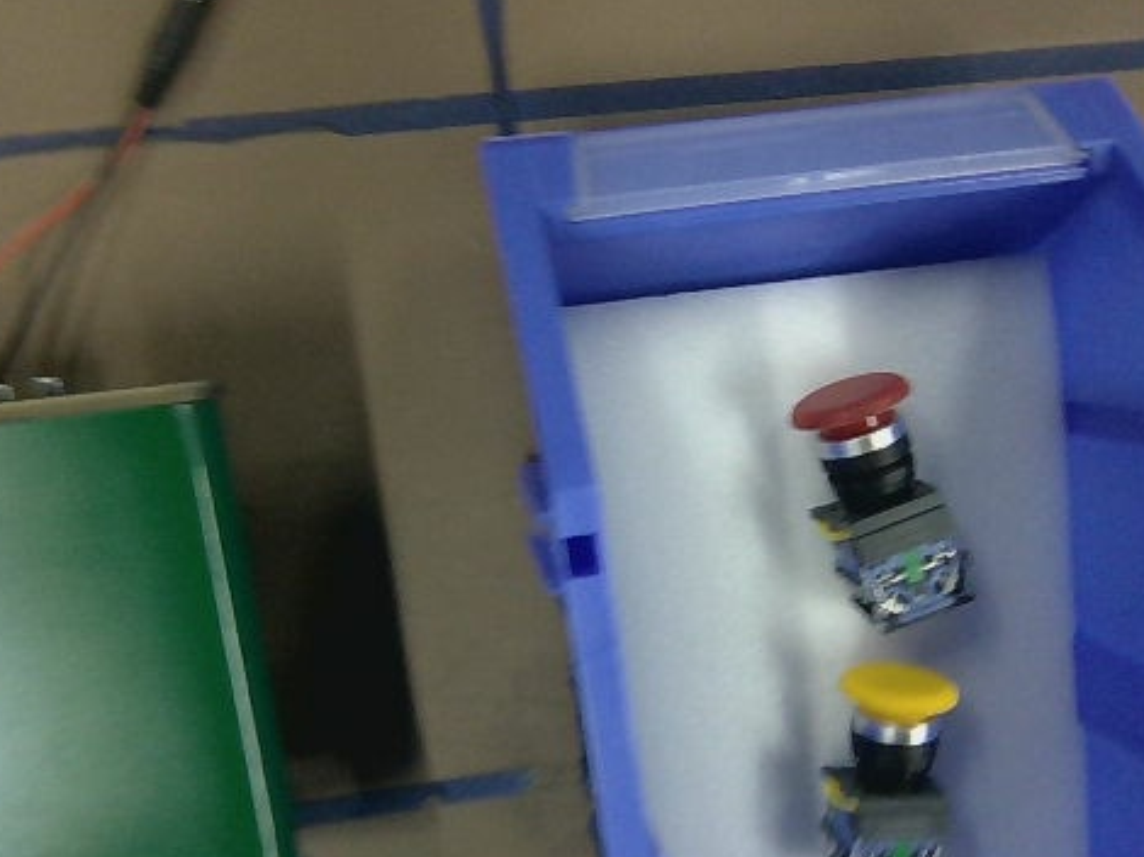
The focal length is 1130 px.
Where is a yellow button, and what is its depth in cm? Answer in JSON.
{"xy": [892, 692], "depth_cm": 40.2}
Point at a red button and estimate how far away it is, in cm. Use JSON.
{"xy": [848, 407], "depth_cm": 38.0}
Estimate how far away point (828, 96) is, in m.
0.42
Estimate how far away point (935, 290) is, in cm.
40.3
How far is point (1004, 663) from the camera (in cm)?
42.2
